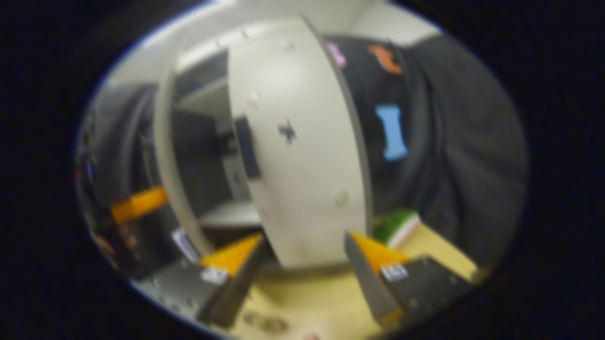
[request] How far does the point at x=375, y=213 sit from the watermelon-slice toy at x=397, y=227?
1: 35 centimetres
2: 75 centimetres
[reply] 1
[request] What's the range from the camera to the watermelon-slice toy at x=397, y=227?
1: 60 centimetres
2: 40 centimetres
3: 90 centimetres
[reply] 2
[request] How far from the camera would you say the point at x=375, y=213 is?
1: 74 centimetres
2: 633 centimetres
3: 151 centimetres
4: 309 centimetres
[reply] 1
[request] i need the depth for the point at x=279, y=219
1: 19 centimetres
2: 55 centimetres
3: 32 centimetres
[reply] 3
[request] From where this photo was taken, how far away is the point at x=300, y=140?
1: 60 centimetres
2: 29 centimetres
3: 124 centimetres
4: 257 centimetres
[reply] 2
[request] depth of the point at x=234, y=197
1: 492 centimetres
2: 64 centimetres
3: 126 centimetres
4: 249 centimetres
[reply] 2
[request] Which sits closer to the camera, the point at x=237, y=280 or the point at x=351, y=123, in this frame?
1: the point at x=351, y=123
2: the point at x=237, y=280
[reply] 2
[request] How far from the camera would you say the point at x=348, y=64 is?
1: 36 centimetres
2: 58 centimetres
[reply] 2
